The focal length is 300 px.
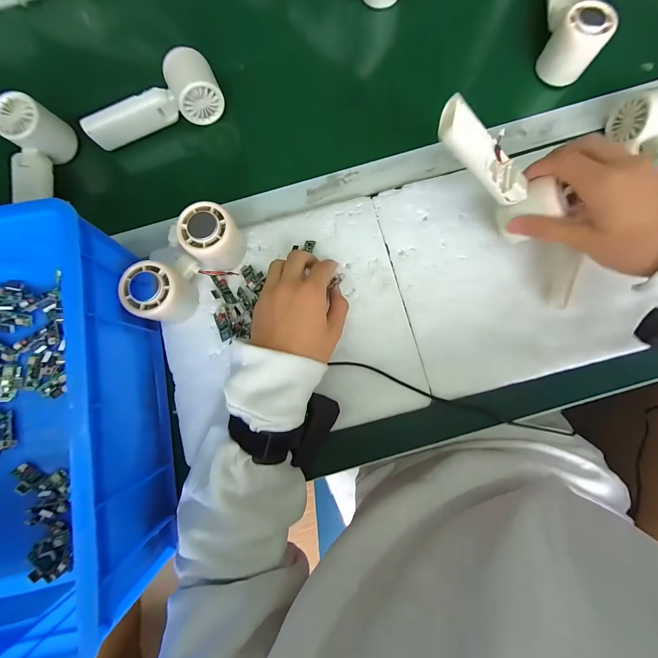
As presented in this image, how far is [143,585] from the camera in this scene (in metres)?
0.26

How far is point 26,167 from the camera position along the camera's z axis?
341 millimetres

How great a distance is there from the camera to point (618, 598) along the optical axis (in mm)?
180

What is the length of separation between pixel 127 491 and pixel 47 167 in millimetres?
387

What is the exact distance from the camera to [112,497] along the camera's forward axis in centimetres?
23.7

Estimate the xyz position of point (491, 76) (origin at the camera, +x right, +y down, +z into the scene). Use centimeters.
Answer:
(37.2, -57.7, 67.8)

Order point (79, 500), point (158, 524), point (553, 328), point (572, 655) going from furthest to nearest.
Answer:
point (553, 328) → point (158, 524) → point (79, 500) → point (572, 655)

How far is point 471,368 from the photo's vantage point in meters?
0.32

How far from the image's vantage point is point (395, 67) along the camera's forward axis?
0.69 metres

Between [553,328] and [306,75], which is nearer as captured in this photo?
[553,328]

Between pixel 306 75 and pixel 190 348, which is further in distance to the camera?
pixel 306 75

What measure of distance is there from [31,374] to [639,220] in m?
0.57

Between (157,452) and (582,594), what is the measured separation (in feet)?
1.20

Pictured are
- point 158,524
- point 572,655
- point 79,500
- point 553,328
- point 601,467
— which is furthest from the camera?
point 601,467

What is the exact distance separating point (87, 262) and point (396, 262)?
0.29 metres

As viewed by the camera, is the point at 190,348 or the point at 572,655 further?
the point at 190,348

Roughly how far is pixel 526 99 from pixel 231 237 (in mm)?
793

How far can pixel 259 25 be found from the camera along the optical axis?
23.57 inches

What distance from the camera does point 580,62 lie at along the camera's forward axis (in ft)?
1.14

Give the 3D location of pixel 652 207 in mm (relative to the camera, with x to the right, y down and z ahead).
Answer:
(231, -87, 212)

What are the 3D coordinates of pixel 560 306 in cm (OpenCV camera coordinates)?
(24.9, -2.4, 31.8)

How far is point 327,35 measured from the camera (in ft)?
1.87

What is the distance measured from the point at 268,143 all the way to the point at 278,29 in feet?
0.70
